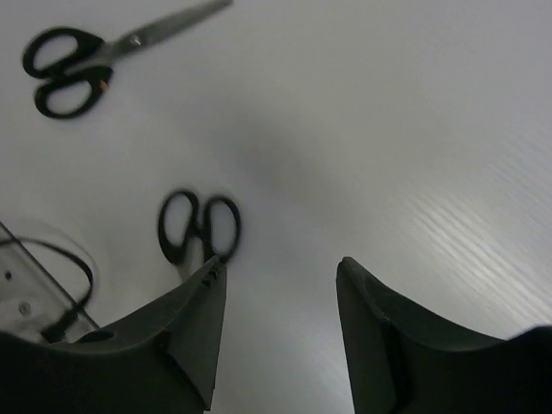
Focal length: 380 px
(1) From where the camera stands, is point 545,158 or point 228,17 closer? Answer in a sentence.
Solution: Checking point 545,158 against point 228,17, the one with less depth is point 545,158.
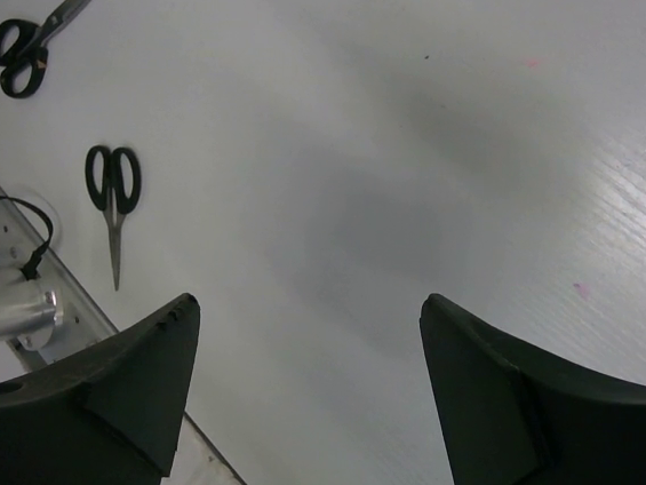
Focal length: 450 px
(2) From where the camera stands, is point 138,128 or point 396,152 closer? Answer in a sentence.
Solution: Checking point 138,128 against point 396,152, the one with less depth is point 396,152.
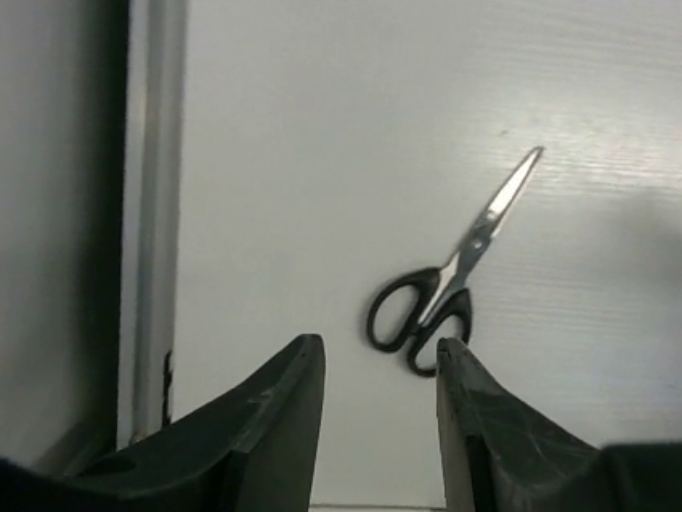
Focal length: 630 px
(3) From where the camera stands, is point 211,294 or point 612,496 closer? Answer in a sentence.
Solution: Checking point 211,294 against point 612,496, the one with less depth is point 612,496.
